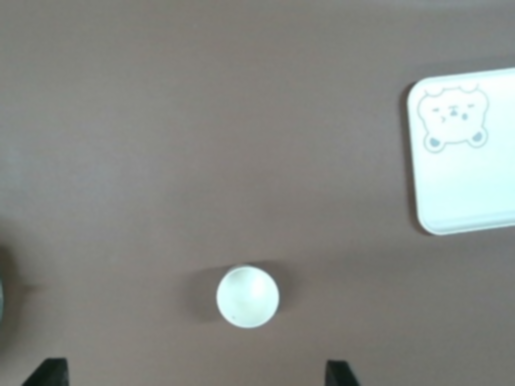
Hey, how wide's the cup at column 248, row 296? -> About 8.1 cm
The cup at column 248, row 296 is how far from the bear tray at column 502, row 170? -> About 40.7 cm
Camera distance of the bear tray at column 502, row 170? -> About 62.1 cm
